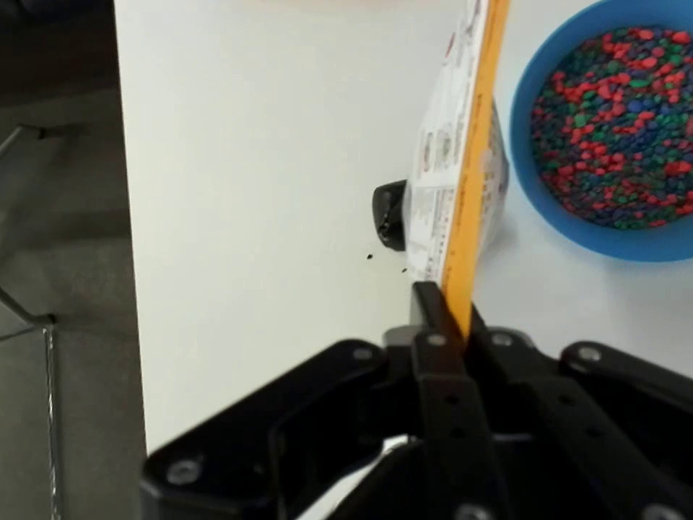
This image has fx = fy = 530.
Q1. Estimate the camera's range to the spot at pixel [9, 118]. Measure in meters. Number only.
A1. 1.538

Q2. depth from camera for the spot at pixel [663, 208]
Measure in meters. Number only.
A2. 0.382

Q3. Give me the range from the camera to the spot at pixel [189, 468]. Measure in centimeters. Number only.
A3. 8.5

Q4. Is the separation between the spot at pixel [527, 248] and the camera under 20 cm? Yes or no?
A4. no

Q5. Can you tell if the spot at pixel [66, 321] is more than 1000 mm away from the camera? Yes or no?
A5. yes

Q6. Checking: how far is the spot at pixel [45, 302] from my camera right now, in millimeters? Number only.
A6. 1523

